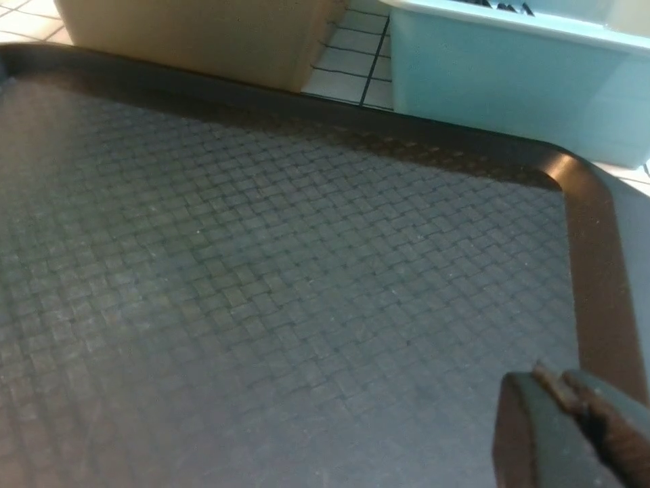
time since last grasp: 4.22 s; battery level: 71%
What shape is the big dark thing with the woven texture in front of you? It is a rectangle with rounded corners.
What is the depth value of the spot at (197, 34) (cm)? Approximately 39.8 cm.
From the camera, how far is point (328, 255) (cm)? Somewhere near 31.3 cm.
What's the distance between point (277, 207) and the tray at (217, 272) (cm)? Best guess: 5.7 cm.
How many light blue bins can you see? Just one.
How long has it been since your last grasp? It has been 4.22 s since my last grasp.
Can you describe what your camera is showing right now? I see an empty dark tray with a woven-pattern surface, with a tan container and a light blue bin behind it on a white surface with dark grid lines, and part of my gripper at the lower right.
